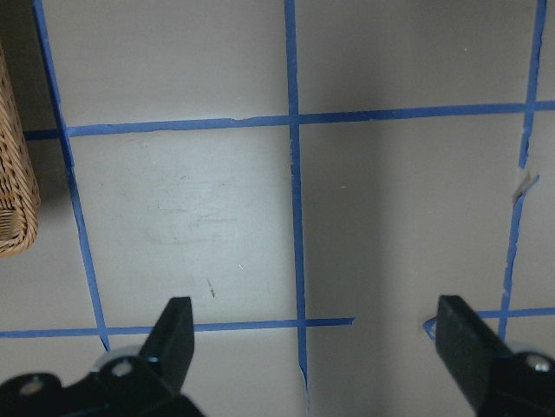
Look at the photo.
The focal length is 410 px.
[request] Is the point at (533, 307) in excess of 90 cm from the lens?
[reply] No.
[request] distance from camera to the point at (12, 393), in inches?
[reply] About 4 in.
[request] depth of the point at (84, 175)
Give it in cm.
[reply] About 43 cm.
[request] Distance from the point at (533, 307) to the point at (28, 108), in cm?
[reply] About 60 cm.
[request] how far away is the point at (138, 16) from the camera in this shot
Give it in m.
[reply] About 0.38 m.
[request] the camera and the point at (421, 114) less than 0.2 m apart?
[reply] No.
